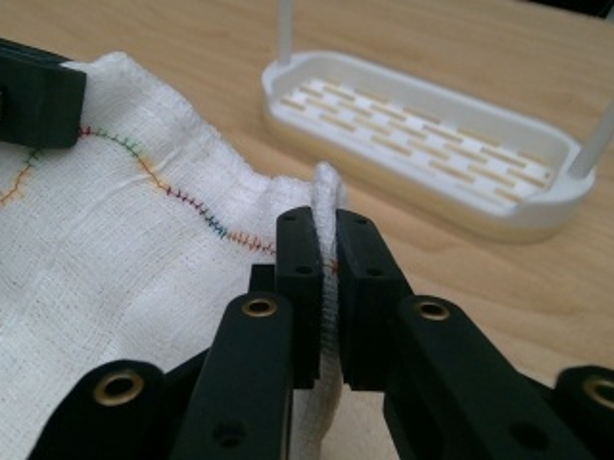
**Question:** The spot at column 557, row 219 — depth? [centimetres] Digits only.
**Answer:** 17.7

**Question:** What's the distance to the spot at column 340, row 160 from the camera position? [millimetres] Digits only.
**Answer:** 208

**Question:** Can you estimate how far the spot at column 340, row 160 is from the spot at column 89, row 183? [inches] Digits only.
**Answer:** 4.9

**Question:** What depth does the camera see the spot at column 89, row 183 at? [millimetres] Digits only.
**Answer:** 113

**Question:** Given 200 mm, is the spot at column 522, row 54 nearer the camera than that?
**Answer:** Nope.

